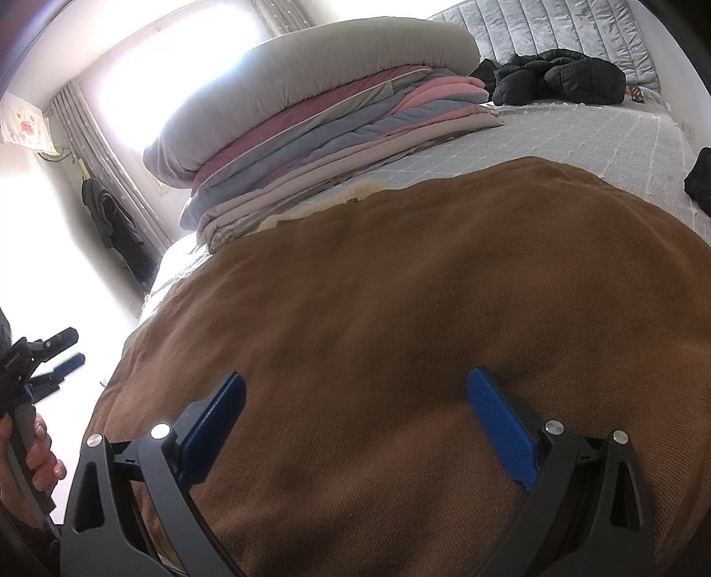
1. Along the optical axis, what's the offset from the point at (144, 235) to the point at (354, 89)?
About -52.5 inches
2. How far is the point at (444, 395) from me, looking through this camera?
About 4.1 inches
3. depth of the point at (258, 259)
About 10.0 inches
